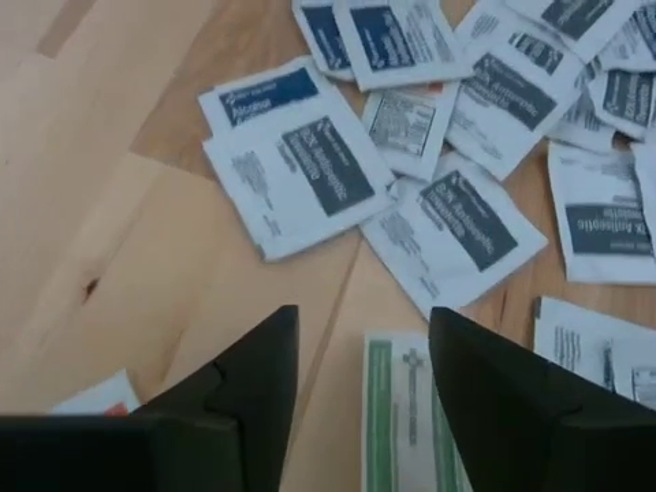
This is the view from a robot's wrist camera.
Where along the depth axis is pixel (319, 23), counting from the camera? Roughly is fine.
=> 7 inches
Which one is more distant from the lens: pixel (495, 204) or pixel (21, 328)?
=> pixel (495, 204)
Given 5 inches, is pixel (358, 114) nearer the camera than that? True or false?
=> false
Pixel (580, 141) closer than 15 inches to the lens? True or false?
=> true
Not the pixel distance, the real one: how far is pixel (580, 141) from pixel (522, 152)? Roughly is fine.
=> 1 inch
